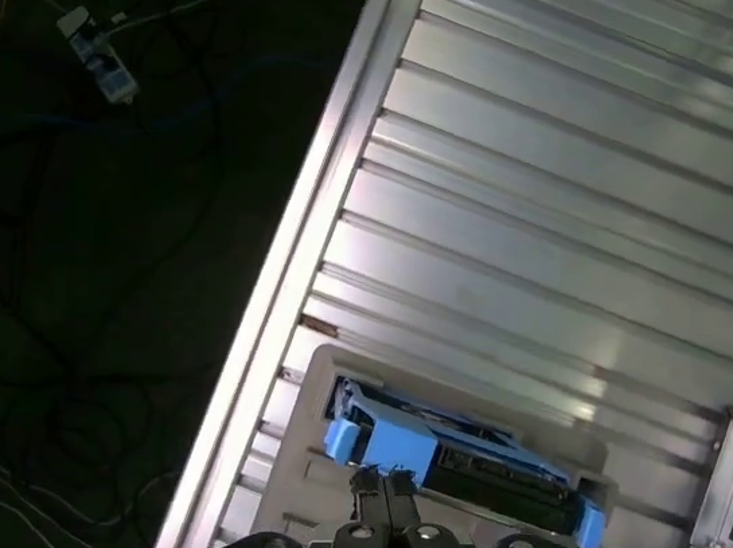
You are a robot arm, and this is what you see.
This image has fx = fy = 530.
camera depth of pixel [110, 292]:
116.6 cm.
the pale grey holder at pixel [308, 376] distance to camera:
36.1 cm.
pixel [214, 364] distance to camera:
117.4 cm.
less depth (the disk at pixel [480, 458] vs pixel [102, 177]):
The disk at pixel [480, 458].
depth at pixel [623, 427]:
38.1 cm.
measured depth of pixel [227, 164]:
121.4 cm.
distance from camera to pixel [705, 129]:
40.4 cm.
lens-to-pixel [197, 278] distance:
118.5 cm.
